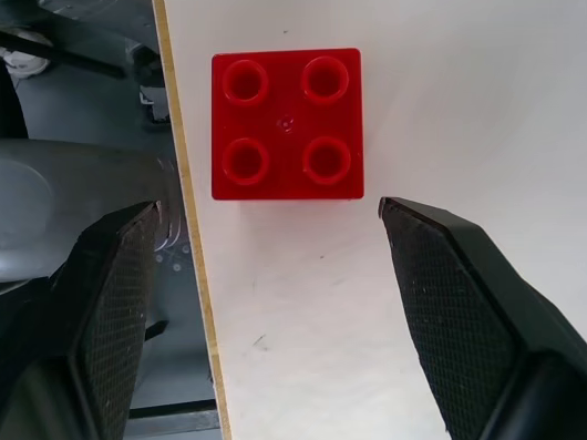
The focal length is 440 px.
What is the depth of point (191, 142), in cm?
13.8
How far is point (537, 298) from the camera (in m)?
0.063
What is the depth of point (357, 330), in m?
0.129
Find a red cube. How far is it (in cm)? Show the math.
Location: (286, 106)
Endpoints: (212, 124), (361, 124)
Apparent span = 361 - 212 = 149 px
True span ≈ 3.4 cm
Distance = focal length * true span / apparent span = 440 * 3.4 / 149 = 10.0 cm
